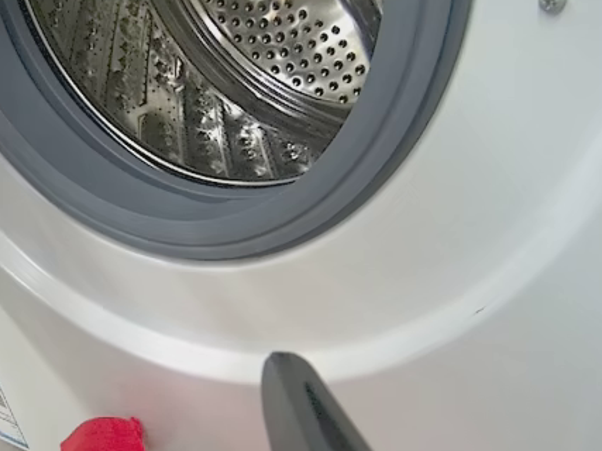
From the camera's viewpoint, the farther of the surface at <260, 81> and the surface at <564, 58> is the surface at <260, 81>.
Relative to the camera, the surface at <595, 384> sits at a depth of 33.6 cm.
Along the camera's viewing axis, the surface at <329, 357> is 41.1 cm out.
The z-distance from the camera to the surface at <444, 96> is 32.1 cm.
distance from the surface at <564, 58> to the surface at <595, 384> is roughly 14.0 cm
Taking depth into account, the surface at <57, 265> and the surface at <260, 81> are 31.7 cm apart.
